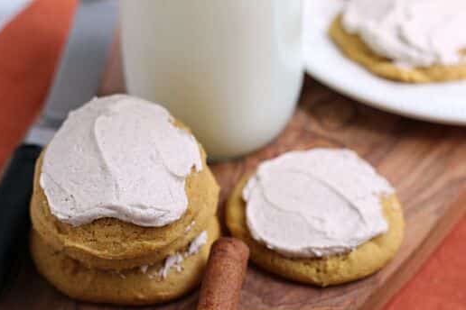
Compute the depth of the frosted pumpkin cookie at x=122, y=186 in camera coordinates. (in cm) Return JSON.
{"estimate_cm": 32.1}

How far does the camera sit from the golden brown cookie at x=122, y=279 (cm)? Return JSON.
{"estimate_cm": 33.9}

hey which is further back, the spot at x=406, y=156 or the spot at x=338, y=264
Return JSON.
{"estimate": "spot at x=406, y=156"}

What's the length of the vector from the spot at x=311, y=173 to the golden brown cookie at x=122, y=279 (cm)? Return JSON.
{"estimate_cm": 7.7}

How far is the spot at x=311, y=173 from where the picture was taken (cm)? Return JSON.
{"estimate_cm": 36.6}

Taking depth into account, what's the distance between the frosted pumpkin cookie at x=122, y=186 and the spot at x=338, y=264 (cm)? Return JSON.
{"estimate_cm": 7.7}

